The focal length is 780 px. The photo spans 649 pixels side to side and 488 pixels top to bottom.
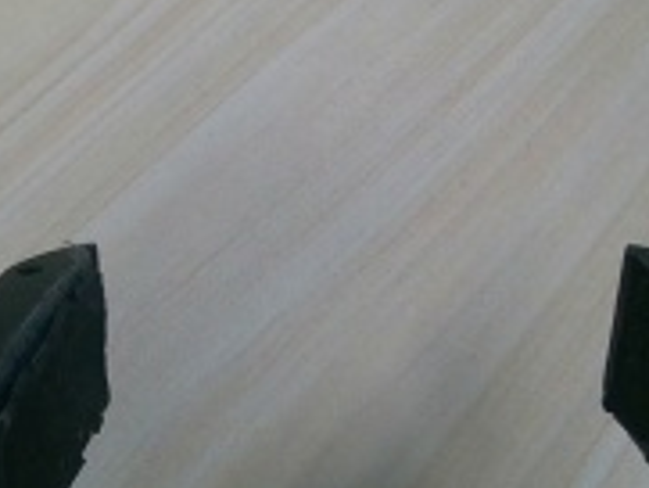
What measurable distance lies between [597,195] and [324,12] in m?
0.08

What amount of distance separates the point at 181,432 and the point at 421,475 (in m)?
0.04

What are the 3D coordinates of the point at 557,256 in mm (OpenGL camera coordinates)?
(48, -3, -164)

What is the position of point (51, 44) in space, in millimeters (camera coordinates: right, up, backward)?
(-65, 47, -182)

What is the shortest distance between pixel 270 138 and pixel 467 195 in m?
0.04

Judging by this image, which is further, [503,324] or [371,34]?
[371,34]

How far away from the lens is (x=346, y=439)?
144 millimetres

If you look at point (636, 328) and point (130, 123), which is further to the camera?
point (130, 123)

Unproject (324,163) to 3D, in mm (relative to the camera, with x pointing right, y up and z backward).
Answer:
(0, 18, -171)

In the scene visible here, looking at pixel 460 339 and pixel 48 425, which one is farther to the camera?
pixel 460 339

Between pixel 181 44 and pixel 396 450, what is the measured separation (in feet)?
0.34

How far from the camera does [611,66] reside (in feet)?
0.61

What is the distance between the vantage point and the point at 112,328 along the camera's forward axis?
151mm

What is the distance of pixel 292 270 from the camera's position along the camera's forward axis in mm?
159

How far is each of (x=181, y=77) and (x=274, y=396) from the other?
7.9 centimetres

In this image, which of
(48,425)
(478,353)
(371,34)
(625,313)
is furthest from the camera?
(371,34)

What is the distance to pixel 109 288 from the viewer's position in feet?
0.51

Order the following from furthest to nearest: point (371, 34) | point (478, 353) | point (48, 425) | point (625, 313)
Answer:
point (371, 34) → point (478, 353) → point (625, 313) → point (48, 425)

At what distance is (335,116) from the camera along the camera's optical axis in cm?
17.7

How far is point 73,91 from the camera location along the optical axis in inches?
6.93

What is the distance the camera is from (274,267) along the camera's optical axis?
0.522ft

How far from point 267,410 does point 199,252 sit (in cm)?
3.6

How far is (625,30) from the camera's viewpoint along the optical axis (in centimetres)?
19.3
